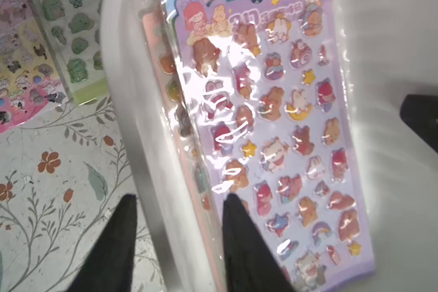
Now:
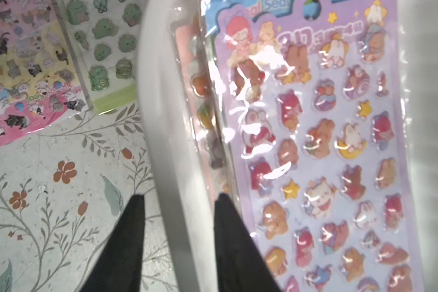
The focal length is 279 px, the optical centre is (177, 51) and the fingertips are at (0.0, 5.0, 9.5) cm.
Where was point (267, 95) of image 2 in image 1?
[223, 68]
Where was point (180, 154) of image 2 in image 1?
[151, 127]
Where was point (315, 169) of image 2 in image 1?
[269, 130]
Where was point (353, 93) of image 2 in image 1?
[297, 63]
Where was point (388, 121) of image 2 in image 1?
[330, 86]
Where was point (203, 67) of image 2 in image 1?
[168, 48]
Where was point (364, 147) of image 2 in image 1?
[310, 110]
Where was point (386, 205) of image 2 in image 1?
[332, 158]
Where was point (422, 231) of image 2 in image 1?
[366, 180]
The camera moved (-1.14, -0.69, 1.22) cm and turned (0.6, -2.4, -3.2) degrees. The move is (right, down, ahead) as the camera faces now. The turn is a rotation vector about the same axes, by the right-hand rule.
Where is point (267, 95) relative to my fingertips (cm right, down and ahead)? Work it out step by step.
In image 1: (223, 68)
Lens distortion: small
Without the rotation = (223, 68) rotated by (-0.6, 2.4, 3.2) degrees = (234, 74)
Parallax in x = 234 - 267 = -33 px
Pixels from centre = 234 - 177 = 57 px
Depth = (focal length * move right - pixels from centre * move ahead) / parallax = (279 * (-1.14) - 57 * 1.22) / (-33) = (-318.06 - 69.54) / (-33) = -387.6 / (-33) = 11.7 cm
Right of the camera: about 3.8 cm
Down from the camera: about 1.7 cm
From the fingertips = (right, down, depth) - fingertips = (3.8, 1.7, 11.7) - (0.0, 5.0, 9.5) = (3.8, -3.3, 2.2) cm
If I closed now, would that point be between the fingertips? no
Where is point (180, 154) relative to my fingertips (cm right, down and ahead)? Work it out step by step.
In image 1: (151, 127)
Lens distortion: small
Without the rotation = (151, 127) rotated by (-0.6, 2.4, 3.2) degrees = (158, 129)
Parallax in y = 129 - 154 = -25 px
Pixels from centre = 129 - 51 = 78 px
Depth = (focal length * move down - pixels from centre * move ahead) / parallax = (279 * (-0.69) - 78 * 1.22) / (-25) = (-192.51 - 95.16) / (-25) = -287.67 / (-25) = 11.5 cm
Right of the camera: about 0.1 cm
Down from the camera: about 4.0 cm
From the fingertips = (right, down, depth) - fingertips = (0.1, 4.0, 11.5) - (0.0, 5.0, 9.5) = (0.1, -1.0, 2.0) cm
If I closed now, would that point be between the fingertips? no
